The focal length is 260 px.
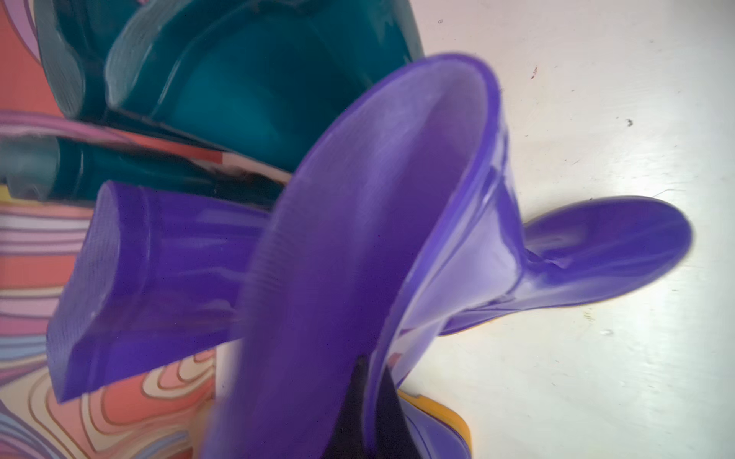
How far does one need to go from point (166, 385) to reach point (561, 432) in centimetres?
60.6

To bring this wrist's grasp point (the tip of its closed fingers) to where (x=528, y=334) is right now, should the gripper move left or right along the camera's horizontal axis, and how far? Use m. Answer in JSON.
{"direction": "right", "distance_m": 0.169}

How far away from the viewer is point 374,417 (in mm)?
67

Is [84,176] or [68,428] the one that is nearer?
[84,176]

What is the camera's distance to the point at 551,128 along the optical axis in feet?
0.896

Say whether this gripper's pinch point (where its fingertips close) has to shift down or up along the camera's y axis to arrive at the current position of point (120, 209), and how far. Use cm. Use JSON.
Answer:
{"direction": "up", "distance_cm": 5.8}

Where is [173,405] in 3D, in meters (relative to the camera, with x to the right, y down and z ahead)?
(-0.361, 0.311, 0.474)

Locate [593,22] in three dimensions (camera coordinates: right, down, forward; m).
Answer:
(0.229, -0.194, 0.261)

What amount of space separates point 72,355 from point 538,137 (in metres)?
0.418

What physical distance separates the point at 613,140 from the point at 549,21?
14.0cm

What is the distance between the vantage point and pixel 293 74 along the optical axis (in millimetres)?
147

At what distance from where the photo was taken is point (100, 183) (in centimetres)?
20.2

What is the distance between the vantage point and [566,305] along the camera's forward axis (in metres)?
0.257

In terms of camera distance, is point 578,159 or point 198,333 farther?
point 578,159

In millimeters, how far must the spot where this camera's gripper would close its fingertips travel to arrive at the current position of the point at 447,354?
252

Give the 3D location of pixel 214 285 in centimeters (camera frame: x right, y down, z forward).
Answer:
(-10.4, 3.8, 17.3)

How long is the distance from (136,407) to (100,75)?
51.1 cm

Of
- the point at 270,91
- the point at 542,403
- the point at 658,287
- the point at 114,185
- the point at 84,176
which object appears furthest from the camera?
the point at 542,403

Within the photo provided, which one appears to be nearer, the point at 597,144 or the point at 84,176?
the point at 84,176

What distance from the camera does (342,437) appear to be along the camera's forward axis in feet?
0.199

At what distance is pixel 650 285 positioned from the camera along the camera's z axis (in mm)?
233

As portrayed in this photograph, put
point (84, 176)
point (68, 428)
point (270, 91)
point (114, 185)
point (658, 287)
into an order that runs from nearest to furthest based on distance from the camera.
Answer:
point (114, 185), point (270, 91), point (84, 176), point (658, 287), point (68, 428)

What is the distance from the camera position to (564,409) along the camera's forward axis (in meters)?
0.256

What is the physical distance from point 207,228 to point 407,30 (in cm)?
15.3

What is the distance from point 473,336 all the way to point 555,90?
26.8 cm

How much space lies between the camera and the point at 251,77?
0.149 m

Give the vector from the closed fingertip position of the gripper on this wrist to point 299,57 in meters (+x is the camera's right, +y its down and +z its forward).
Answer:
(-0.037, -0.134, 0.040)
